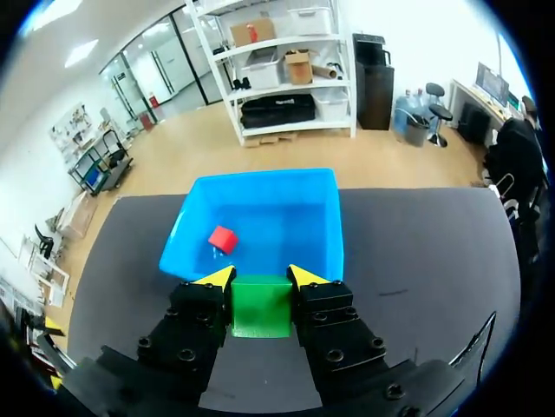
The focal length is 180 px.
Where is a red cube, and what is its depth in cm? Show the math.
Position in the image: (223, 239)
Edges: (213, 232), (235, 247)
Size in the image = sqrt((235 - 213)**2 + (247 - 232)**2) = 27 px
Actual size ~ 3.9 cm
Depth = focal length * actual size / size in the image = 180 * 3.9 / 27 = 26.0 cm
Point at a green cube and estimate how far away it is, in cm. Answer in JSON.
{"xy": [261, 306], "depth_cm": 8.7}
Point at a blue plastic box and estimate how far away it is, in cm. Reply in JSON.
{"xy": [252, 178], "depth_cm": 27.7}
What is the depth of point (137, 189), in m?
1.81
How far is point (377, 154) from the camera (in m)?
1.31
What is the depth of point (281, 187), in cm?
28.2
